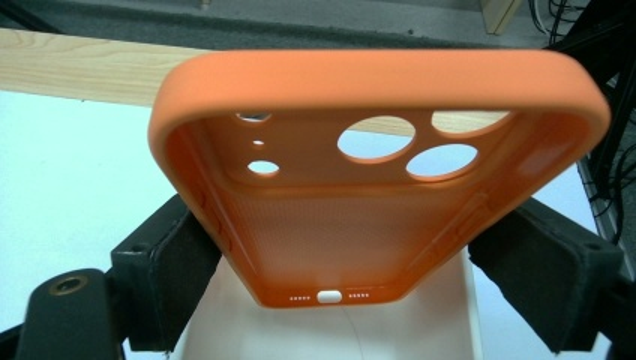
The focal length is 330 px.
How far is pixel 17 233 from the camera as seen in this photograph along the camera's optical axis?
0.212 metres

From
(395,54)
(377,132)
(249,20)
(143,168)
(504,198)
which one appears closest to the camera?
(395,54)

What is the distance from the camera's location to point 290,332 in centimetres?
18.7

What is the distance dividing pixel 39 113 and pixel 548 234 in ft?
1.109

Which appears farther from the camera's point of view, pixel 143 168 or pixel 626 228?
pixel 626 228

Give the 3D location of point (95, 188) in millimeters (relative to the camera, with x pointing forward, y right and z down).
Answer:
(229, -157, 6)

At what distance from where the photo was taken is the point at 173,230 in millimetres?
71

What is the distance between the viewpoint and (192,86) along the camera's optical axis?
44 millimetres

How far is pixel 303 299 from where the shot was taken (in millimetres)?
169

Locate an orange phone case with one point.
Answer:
(374, 186)

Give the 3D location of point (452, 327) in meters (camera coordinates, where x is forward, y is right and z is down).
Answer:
(0.124, 0.052, 0.057)

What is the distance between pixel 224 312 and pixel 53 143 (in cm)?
19.0

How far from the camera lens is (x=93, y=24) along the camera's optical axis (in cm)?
127.0

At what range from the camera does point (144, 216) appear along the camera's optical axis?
0.221 meters

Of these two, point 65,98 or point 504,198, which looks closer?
point 504,198

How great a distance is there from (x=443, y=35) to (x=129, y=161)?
53.49 inches

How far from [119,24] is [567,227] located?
1.594 m

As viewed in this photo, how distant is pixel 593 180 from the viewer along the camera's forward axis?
0.975 m
